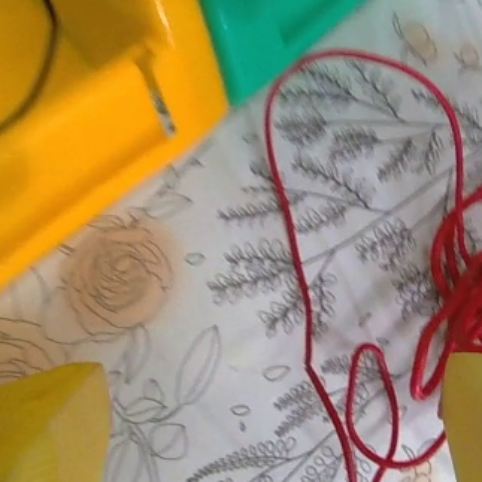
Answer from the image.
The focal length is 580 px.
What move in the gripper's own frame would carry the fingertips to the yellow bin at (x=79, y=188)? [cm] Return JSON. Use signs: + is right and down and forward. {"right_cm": -3.9, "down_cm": -1.8, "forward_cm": 3.4}
